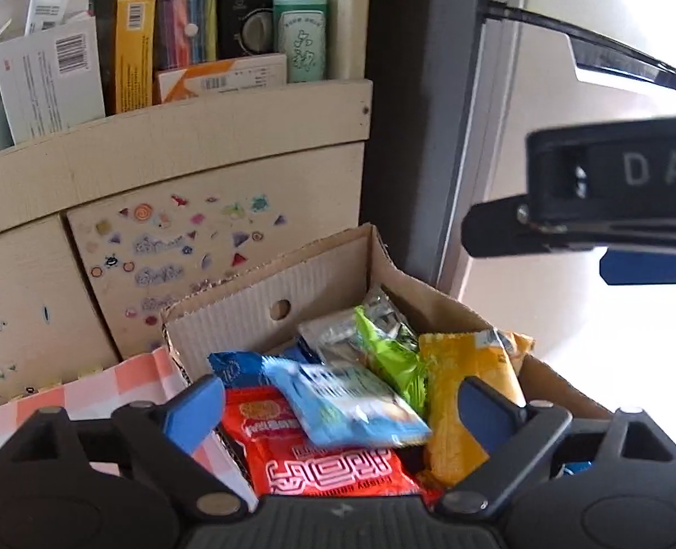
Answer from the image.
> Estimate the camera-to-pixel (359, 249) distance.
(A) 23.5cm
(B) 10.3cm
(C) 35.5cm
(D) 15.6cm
C
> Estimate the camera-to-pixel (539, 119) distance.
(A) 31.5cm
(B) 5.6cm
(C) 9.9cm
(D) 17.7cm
A
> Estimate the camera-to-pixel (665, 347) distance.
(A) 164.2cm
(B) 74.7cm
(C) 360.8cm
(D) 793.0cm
B
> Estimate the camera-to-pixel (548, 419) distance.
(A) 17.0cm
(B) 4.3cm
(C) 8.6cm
C
